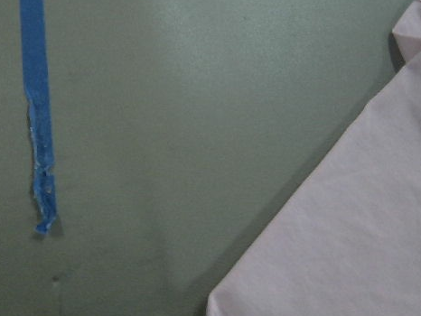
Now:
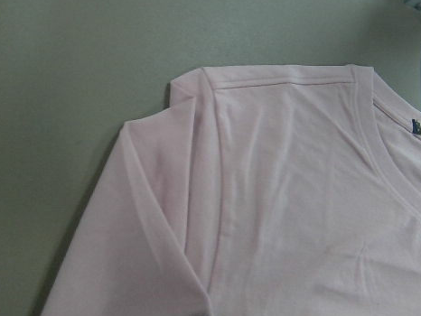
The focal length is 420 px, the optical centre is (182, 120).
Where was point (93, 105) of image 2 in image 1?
[333, 96]
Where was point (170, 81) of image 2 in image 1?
[391, 31]
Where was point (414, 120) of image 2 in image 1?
out of view
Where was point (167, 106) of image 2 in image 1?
[401, 63]
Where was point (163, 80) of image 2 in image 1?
[385, 34]
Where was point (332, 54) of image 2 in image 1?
out of view
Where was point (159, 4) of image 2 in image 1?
out of view
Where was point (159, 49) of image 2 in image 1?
out of view
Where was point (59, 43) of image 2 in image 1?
[264, 42]
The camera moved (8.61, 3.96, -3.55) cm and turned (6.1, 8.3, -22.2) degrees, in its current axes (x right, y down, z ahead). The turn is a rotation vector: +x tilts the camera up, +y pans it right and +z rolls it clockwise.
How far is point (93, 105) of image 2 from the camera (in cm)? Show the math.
In image 1: (333, 96)
Lens distortion: small
With the camera's turn undone = (333, 96) rotated by (-6.1, -8.3, 22.2) degrees = (259, 185)
Parallax in x = 259 - 93 = 166 px
Pixels from centre = 259 - 182 = 77 px
Depth = (focal length * move right - pixels from centre * move ahead) / parallax = (420 * 8.61 - 77 * (-3.55)) / 166 = (3616.2 - (-273.35)) / 166 = 3889.55 / 166 = 23.4 cm
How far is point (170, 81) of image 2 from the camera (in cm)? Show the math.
In image 1: (391, 31)
Lens distortion: small
With the camera's turn undone = (391, 31) rotated by (-6.1, -8.3, 22.2) degrees = (328, 148)
Parallax in x = 328 - 170 = 158 px
Pixels from centre = 328 - 182 = 146 px
Depth = (focal length * move right - pixels from centre * move ahead) / parallax = (420 * 8.61 - 146 * (-3.55)) / 158 = (3616.2 - (-518.3)) / 158 = 4134.5 / 158 = 26.2 cm
